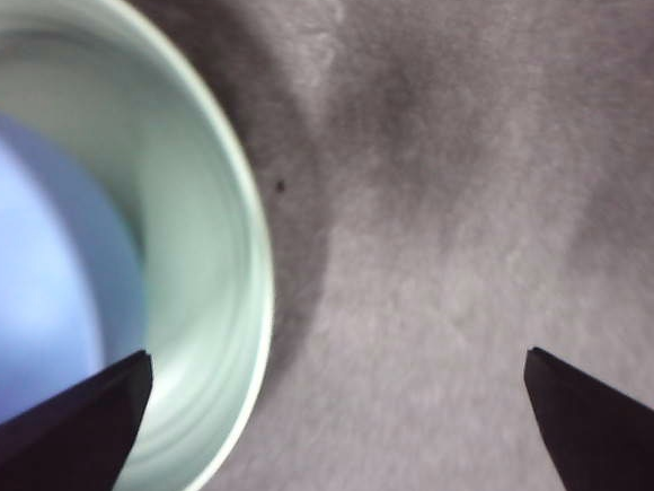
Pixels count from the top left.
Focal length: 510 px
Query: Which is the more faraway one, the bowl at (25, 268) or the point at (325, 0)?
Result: Looks like the bowl at (25, 268).
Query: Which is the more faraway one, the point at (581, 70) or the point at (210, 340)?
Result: Looks like the point at (210, 340).
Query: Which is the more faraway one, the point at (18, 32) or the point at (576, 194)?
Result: Looks like the point at (18, 32).
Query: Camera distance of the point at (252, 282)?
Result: The depth is 0.167 m.
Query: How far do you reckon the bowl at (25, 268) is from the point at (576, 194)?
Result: That's roughly 0.189 m.
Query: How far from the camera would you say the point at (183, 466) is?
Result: The camera is 0.181 m from the point at (183, 466).
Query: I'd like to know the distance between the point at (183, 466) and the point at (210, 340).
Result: It comes to 0.045 m.
